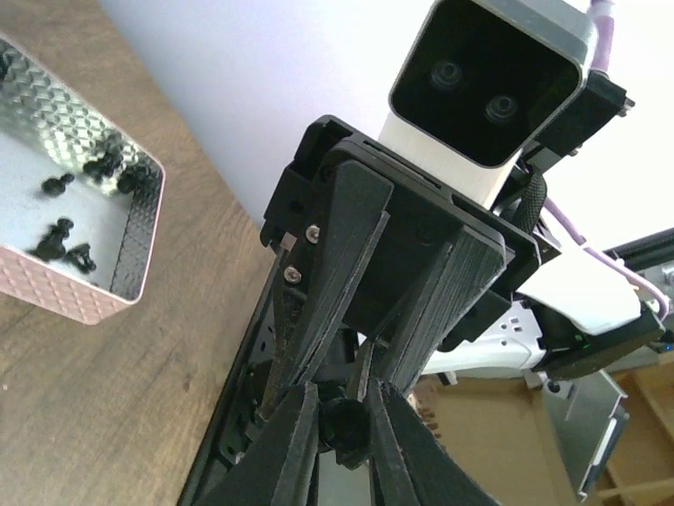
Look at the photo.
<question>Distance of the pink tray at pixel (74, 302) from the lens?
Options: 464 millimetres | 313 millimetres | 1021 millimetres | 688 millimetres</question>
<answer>313 millimetres</answer>
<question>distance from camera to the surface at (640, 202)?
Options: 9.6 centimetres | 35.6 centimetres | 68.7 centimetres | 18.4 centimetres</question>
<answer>68.7 centimetres</answer>
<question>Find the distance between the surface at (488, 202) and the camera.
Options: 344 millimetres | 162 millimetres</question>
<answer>162 millimetres</answer>
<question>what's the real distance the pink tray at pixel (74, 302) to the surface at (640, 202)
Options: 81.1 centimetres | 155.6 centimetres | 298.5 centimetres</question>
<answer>81.1 centimetres</answer>
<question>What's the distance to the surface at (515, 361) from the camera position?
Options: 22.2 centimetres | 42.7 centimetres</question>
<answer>42.7 centimetres</answer>
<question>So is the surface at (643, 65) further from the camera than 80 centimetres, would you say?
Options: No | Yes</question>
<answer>No</answer>
